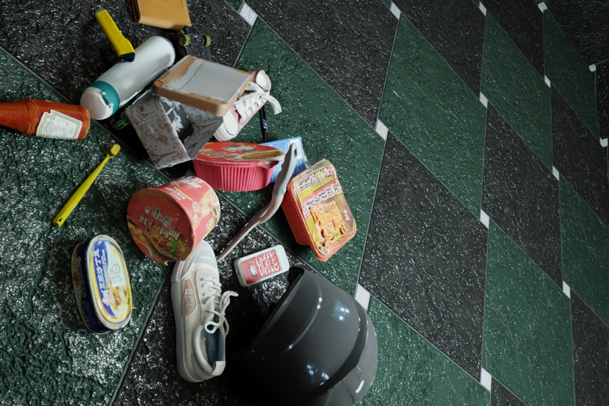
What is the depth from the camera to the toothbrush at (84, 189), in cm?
102.1
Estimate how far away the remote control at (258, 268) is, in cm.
121.4
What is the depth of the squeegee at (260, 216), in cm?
113.9
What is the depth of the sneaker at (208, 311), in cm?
104.8
